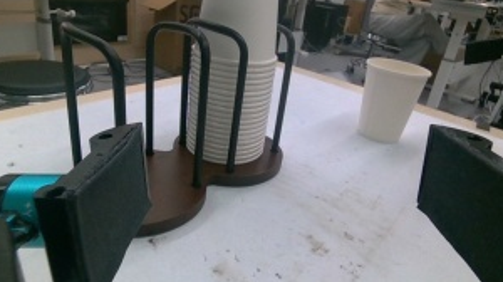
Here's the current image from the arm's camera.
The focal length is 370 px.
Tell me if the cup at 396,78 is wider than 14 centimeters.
no
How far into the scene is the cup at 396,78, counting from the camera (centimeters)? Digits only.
41
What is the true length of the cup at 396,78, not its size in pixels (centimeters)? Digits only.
11
